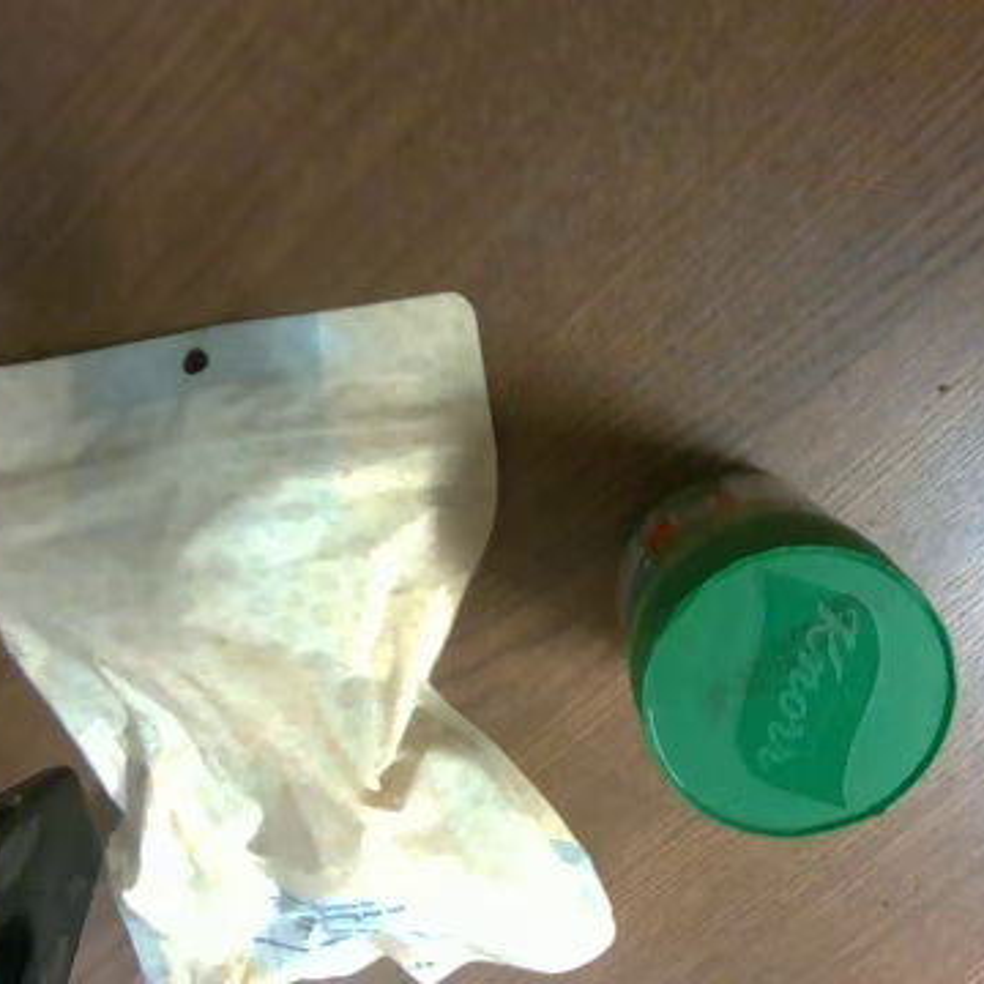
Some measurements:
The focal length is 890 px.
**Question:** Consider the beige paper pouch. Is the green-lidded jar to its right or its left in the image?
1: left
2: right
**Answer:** 2

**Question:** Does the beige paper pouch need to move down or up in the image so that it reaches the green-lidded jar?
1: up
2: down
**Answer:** 2

